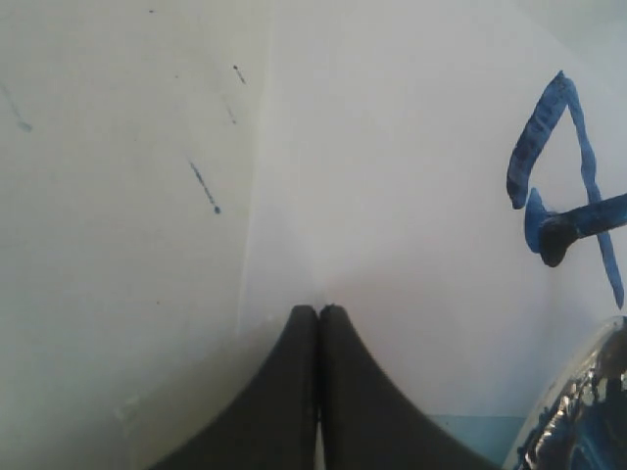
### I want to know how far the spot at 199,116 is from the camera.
Approximately 5.0 inches.

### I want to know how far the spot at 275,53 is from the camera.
Approximately 5.9 inches.

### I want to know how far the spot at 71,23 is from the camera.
Approximately 4.4 inches.

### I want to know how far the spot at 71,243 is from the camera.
Approximately 4.0 inches.

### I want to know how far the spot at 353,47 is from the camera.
Approximately 6.9 inches.

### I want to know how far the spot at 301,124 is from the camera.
Approximately 5.9 inches.

